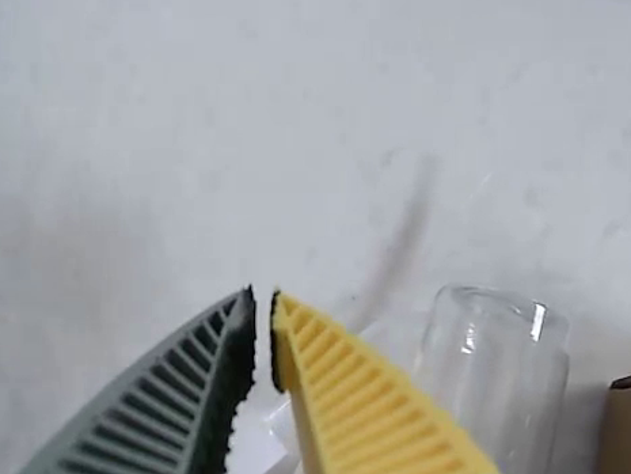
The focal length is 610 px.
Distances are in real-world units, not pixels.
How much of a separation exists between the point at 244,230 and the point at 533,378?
114mm

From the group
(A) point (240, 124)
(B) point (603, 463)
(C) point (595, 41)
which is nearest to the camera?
(B) point (603, 463)

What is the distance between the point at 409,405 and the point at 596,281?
16.2 cm

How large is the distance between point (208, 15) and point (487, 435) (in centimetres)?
19.7

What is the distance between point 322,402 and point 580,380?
15.0 cm

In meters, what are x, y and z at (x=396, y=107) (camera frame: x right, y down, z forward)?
(0.034, -0.054, 0.253)

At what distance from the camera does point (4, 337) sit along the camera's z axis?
7.77 inches

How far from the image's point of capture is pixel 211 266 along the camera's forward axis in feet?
0.709

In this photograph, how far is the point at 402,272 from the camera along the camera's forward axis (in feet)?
0.739

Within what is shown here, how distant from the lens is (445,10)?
27.7 centimetres

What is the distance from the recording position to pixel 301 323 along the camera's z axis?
4.95 inches

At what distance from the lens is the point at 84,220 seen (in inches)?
8.51

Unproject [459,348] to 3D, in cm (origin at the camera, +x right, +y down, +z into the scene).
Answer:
(5.0, 3.9, 21.6)

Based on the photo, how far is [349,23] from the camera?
266 millimetres

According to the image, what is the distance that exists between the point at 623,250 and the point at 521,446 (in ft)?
0.293

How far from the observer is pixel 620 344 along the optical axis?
0.226 metres

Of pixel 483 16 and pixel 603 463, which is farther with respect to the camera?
pixel 483 16

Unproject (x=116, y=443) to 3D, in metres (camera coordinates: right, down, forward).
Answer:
(-0.029, 0.030, 0.090)

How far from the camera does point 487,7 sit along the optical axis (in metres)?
0.281

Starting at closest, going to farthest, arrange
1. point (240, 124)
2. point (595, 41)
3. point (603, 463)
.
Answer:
point (603, 463) < point (240, 124) < point (595, 41)

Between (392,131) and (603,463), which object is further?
(392,131)

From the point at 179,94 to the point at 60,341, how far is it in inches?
4.10
